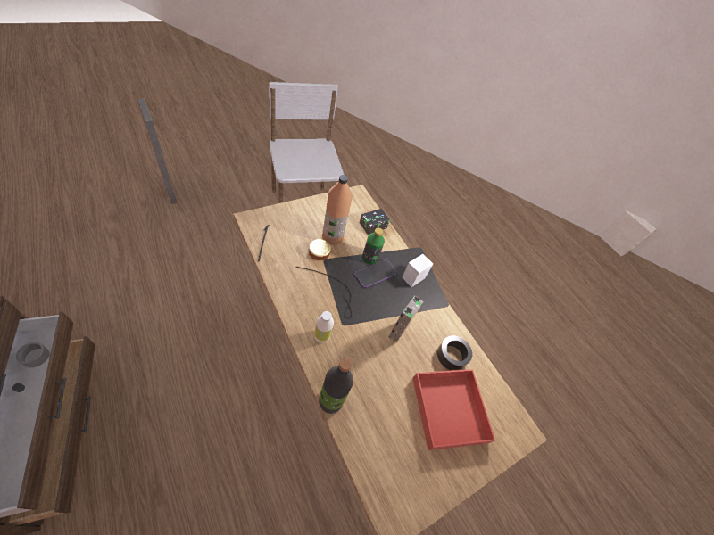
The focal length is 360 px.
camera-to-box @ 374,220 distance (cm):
152
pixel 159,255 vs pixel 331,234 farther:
pixel 159,255
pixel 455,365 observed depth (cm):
120
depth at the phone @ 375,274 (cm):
141
